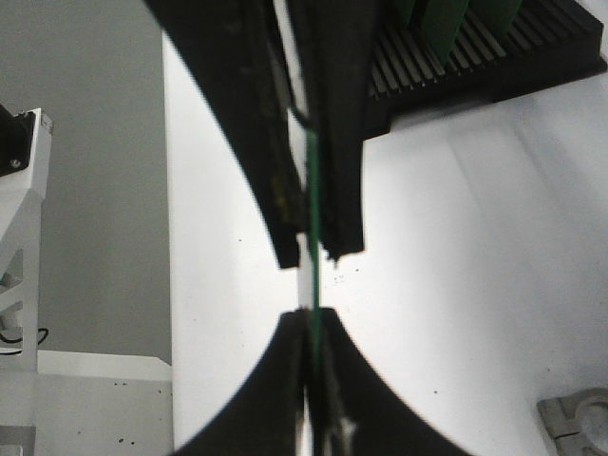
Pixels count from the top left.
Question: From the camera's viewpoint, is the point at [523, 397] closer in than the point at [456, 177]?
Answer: yes

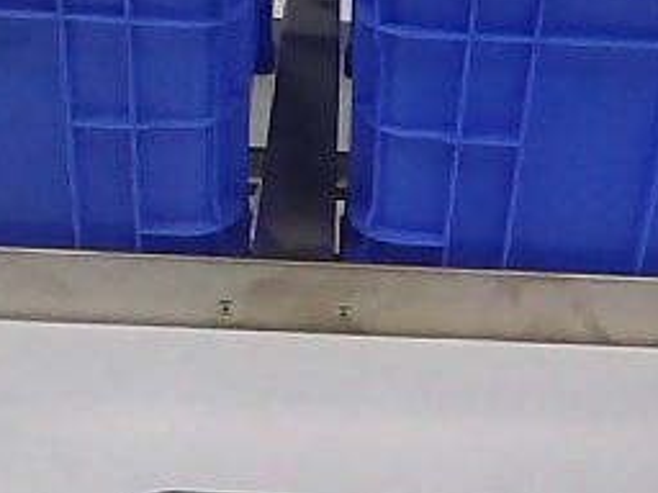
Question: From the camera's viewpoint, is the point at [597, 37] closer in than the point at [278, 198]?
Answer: yes

